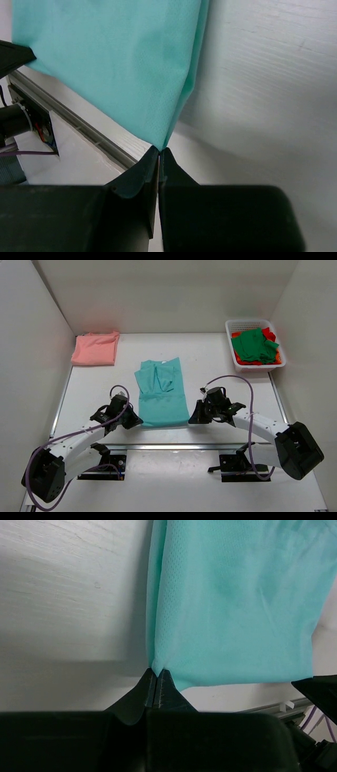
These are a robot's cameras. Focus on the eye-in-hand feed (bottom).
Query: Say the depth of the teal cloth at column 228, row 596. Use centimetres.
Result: Approximately 19.2 centimetres
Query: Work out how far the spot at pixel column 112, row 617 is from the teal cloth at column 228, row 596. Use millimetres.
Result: Approximately 103 millimetres
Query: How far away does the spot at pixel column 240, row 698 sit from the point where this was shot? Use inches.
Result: Approximately 12.5 inches
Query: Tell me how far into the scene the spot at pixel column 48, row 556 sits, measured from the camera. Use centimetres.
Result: Approximately 10.8 centimetres
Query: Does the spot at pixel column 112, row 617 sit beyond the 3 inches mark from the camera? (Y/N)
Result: Y
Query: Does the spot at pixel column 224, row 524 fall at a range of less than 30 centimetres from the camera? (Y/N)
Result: Y
